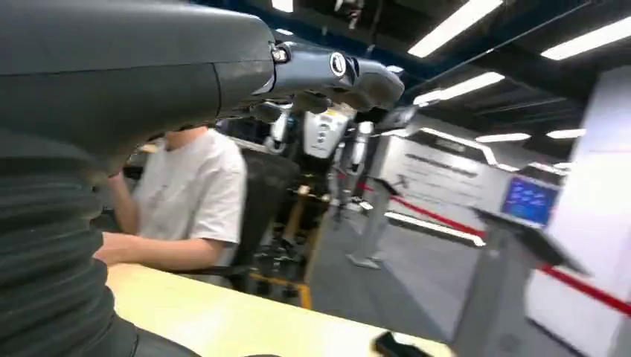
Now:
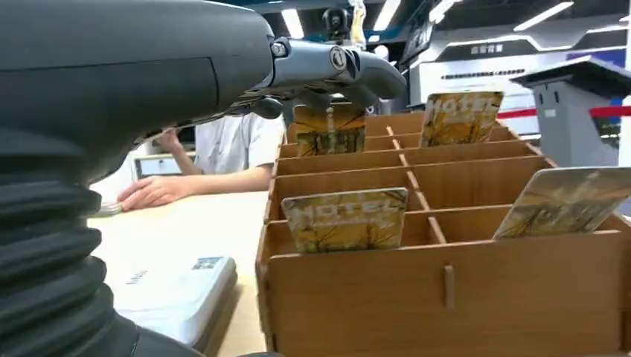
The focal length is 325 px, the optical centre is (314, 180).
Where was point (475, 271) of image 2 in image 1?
out of view
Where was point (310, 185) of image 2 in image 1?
out of view
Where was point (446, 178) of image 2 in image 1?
out of view
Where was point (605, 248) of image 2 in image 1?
out of view
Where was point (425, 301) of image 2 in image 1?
out of view
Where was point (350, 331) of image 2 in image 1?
out of view
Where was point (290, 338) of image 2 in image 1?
out of view
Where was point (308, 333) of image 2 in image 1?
out of view
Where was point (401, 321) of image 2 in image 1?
out of view
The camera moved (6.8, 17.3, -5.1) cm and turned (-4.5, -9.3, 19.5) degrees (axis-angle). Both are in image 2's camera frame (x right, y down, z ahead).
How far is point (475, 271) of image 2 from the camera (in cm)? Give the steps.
Same point in image 1: out of view, so can't triangulate
Estimated depth ≈ 15.2 cm
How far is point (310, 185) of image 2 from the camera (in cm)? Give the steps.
Same point in image 1: out of view, so can't triangulate
Estimated depth ≈ 21.3 cm
